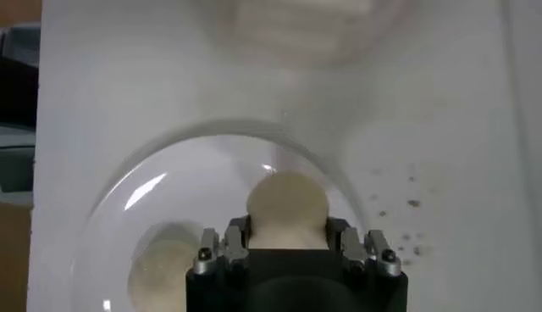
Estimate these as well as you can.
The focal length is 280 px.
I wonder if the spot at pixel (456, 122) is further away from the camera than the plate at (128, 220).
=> Yep
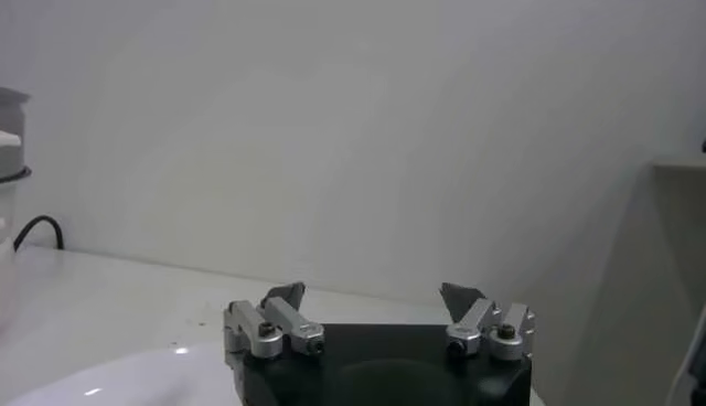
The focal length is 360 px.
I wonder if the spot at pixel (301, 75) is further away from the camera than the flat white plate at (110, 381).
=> Yep
